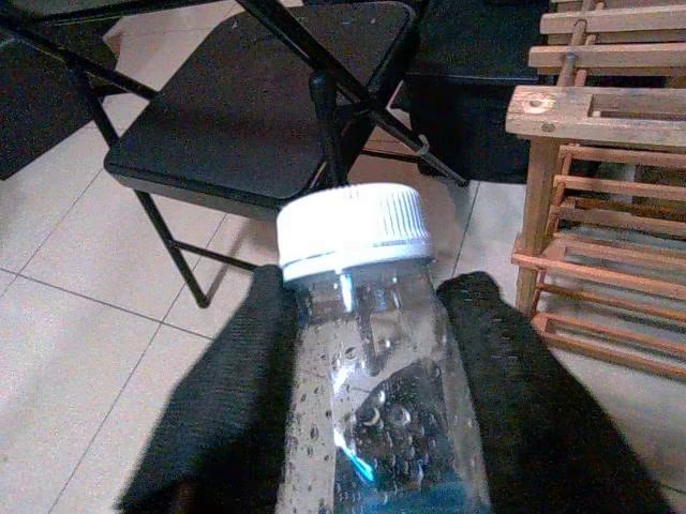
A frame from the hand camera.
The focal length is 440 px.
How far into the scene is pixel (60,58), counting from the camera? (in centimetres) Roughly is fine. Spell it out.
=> fifty-seven centimetres
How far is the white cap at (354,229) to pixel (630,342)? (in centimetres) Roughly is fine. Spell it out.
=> sixty-nine centimetres
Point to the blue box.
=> blue box not visible
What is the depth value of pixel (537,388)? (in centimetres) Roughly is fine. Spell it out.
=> six centimetres
